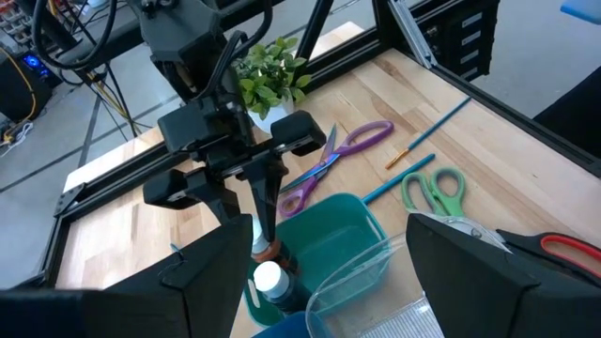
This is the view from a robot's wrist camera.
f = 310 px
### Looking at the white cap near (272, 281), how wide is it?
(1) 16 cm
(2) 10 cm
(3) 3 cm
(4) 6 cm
3

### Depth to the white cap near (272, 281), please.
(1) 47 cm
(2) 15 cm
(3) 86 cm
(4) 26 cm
4

